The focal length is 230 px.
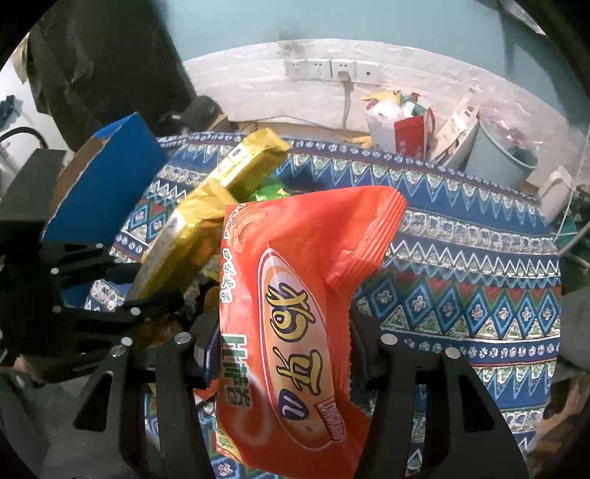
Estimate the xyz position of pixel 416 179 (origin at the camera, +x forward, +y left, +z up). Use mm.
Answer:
(225, -151, 67)

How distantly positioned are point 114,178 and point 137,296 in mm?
222

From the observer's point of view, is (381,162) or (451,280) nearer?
(451,280)

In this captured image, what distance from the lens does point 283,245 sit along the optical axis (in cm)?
7.5

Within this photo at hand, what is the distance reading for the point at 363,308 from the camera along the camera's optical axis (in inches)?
7.75

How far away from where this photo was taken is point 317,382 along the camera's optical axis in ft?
0.207

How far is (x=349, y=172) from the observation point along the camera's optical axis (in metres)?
0.255

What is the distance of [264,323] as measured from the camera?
7.0cm

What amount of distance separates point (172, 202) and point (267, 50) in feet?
2.339

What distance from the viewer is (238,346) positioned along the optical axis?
0.076 m

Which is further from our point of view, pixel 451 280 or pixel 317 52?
pixel 317 52

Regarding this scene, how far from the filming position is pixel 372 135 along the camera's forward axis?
23.25 inches

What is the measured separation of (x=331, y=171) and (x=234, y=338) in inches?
9.10

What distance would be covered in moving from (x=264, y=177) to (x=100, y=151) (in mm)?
250

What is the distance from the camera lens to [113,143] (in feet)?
0.794

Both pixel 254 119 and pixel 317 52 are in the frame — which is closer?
pixel 317 52

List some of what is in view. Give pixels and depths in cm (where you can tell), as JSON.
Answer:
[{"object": "blue box", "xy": [107, 184], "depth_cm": 25.1}, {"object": "orange bag", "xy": [291, 324], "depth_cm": 6.7}, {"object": "bucket", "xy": [505, 155]}, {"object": "patterned cloth", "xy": [460, 258], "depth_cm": 18.8}]

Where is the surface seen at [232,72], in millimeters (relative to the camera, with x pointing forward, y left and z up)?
(736, 219, 686)
